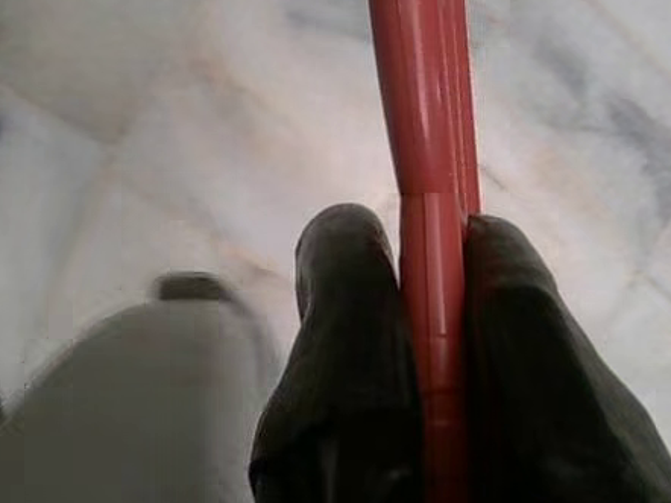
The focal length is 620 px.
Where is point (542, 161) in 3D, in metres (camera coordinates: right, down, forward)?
(0.212, -0.092, 0.630)

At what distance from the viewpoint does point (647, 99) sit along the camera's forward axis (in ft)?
2.105

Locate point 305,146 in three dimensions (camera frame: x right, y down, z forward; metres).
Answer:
(-0.029, -0.104, 0.603)

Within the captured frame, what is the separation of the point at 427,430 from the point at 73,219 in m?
0.579

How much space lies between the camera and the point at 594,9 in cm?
63.0

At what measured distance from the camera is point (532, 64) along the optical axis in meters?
0.624

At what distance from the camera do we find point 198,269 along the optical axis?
23.42 inches

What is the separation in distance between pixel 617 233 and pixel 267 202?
1.193 feet

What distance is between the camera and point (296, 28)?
23.57 inches

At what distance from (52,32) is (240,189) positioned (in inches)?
9.12

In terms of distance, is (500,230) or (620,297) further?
(620,297)

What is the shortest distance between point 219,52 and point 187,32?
36 millimetres

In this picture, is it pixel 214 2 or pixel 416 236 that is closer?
pixel 416 236

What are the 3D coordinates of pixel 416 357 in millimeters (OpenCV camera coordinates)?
(10, 12, 72)

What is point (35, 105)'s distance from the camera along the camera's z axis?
57.4 cm

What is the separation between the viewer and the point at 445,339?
7.2 centimetres

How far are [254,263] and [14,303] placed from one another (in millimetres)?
234

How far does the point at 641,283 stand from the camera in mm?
649

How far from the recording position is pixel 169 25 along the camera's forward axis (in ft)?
1.920

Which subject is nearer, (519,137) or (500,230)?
(500,230)

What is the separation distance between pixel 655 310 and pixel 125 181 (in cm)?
56.1
